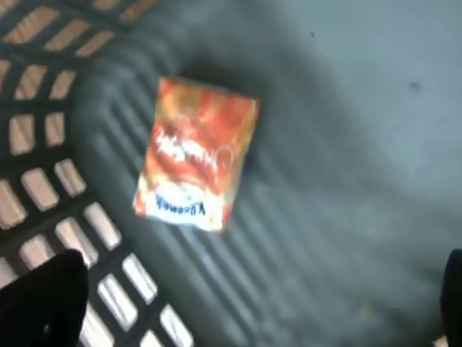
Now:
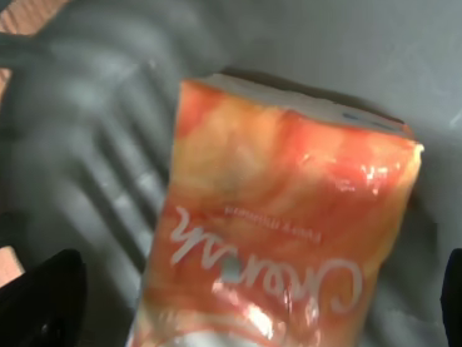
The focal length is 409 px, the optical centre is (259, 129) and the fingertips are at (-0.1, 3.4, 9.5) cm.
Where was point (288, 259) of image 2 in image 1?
[204, 147]
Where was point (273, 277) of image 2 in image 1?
[198, 154]
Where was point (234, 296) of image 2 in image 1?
[182, 165]
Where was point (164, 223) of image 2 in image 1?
[153, 135]
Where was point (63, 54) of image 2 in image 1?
[100, 66]
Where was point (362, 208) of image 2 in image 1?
[232, 124]
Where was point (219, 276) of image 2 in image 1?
[176, 156]
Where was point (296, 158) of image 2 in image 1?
[208, 106]
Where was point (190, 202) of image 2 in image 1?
[164, 125]
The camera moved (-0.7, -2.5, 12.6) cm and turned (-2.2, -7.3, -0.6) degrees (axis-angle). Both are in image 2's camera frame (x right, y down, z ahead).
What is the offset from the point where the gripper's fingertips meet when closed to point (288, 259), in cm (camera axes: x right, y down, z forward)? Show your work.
Same point in image 1: (204, 147)
Lens distortion: small
Corrected for the turn = (204, 147) rotated by (2.2, 7.3, 0.6) degrees = (256, 131)
Parallax in y = 131 - 259 = -128 px
Pixels from centre = 131 - 129 = 2 px
Depth = (focal length * move down - pixels from centre * move ahead) / parallax = (409 * (-2.5) - 2 * 12.6) / (-128) = (-1022.5 - 25.2) / (-128) = -1047.7 / (-128) = 8.2 cm
Right of the camera = (x - centre x) * depth / focal length = (288 - 259) * 8.2 / 409 = 0.6 cm
Down from the camera = (y - centre y) * depth / focal length = (259 - 129) * 8.2 / 409 = 2.6 cm
Offset = (right, down, depth) - fingertips = (0.6, 2.6, 8.2) - (-0.1, 3.4, 9.5) = (0.7, -0.8, -1.3) cm
Between the fingers? maybe
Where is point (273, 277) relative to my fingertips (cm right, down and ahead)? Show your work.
Same point in image 1: (198, 154)
Lens distortion: small
Corrected for the turn = (198, 154) rotated by (2.2, 7.3, 0.6) degrees = (250, 138)
Parallax in y = 138 - 277 = -139 px
Pixels from centre = 138 - 129 = 9 px
Depth = (focal length * move down - pixels from centre * move ahead) / parallax = (409 * (-2.5) - 9 * 12.6) / (-139) = (-1022.5 - 113.4) / (-139) = -1135.9 / (-139) = 8.2 cm
Right of the camera = (x - centre x) * depth / focal length = (273 - 259) * 8.2 / 409 = 0.3 cm
Down from the camera = (y - centre y) * depth / focal length = (277 - 129) * 8.2 / 409 = 3.0 cm
Offset = (right, down, depth) - fingertips = (0.3, 3.0, 8.2) - (-0.1, 3.4, 9.5) = (0.4, -0.4, -1.3) cm
Between the fingers? yes
